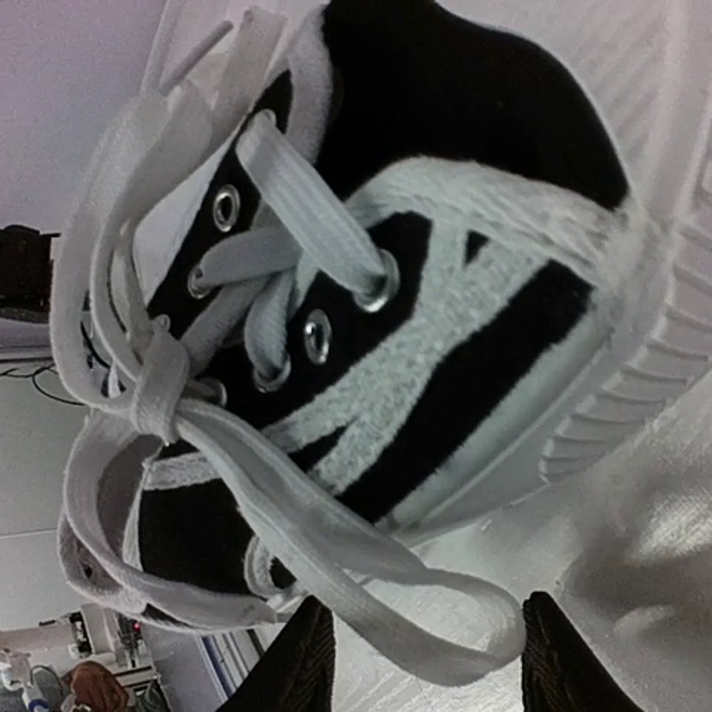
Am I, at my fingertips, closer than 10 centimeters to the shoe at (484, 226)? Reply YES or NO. YES
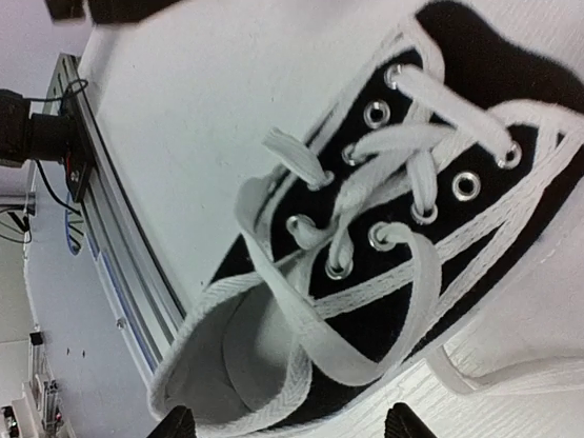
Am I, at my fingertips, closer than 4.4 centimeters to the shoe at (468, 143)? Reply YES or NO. NO
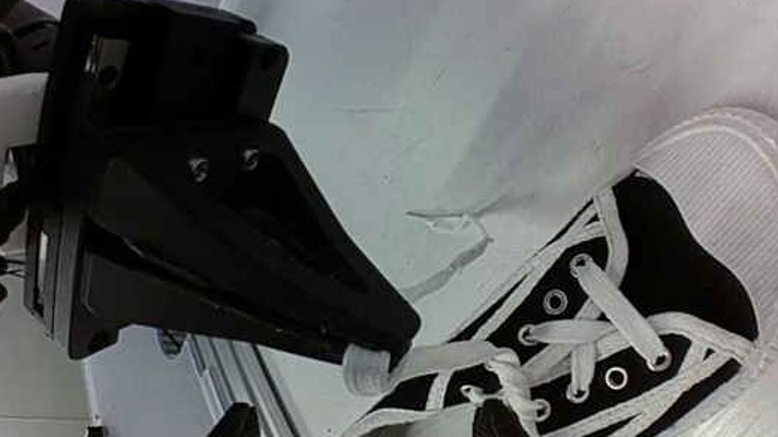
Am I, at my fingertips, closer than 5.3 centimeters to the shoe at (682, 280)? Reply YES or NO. NO
